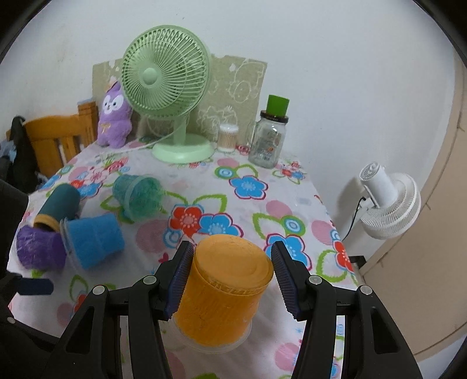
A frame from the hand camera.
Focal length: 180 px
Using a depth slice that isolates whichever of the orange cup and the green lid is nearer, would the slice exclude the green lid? Yes
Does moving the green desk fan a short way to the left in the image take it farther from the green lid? Yes
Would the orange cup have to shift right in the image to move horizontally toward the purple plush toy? No
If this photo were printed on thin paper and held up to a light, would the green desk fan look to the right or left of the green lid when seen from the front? Left
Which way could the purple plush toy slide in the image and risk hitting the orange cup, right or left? Right
